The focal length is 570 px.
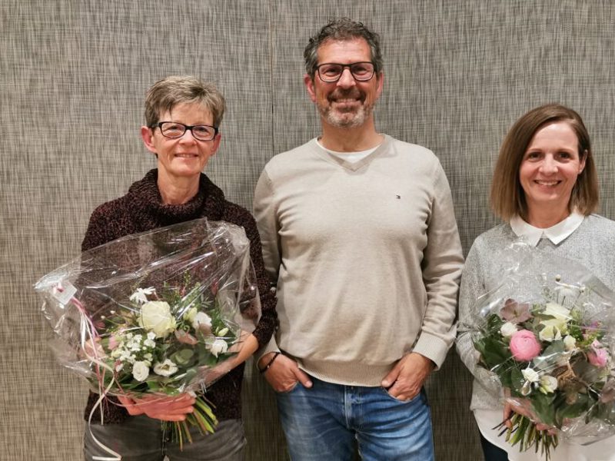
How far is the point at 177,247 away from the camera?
1.62m

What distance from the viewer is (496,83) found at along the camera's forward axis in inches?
85.3

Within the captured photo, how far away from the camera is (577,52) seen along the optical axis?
2.14 metres

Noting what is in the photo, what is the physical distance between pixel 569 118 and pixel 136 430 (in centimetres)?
158

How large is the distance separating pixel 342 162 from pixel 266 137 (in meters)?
0.44

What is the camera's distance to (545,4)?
2.12 metres

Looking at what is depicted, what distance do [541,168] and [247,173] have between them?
3.51 ft

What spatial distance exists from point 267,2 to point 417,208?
38.9 inches

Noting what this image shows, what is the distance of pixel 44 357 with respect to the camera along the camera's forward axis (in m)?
2.25

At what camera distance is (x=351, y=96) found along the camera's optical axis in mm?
1810

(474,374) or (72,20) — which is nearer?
(474,374)

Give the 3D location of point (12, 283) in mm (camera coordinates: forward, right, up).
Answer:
(2228, -1138, -206)

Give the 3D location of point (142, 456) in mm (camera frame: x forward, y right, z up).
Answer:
(1678, -482, -662)

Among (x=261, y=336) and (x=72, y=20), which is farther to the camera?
(x=72, y=20)

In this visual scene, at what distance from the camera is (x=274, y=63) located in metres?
2.17

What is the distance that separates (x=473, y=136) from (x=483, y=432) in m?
1.09

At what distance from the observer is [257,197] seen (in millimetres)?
1962

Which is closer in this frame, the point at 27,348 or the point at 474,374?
the point at 474,374

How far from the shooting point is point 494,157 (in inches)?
86.7

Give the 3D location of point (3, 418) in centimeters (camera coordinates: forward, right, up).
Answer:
(227, -119, -74)

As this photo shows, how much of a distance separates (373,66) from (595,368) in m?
1.09
